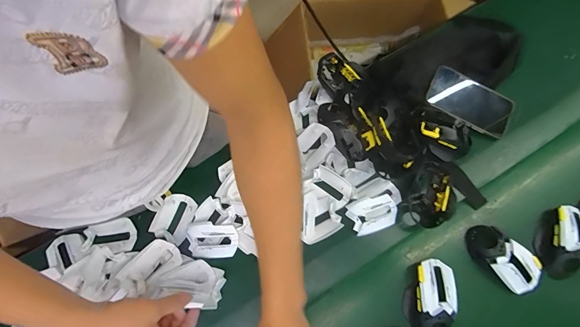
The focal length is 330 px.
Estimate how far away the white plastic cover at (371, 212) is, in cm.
53.8
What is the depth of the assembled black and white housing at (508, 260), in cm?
53.7
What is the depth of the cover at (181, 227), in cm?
54.9
